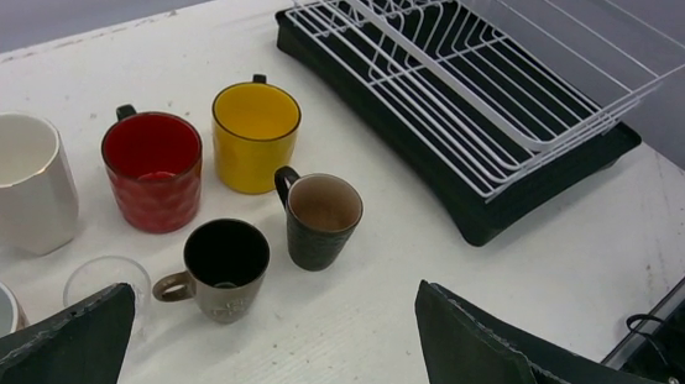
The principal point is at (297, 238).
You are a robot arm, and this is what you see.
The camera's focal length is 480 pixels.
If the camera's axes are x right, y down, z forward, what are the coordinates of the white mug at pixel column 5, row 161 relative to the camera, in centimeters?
(-24.6, -6.5, 40.3)

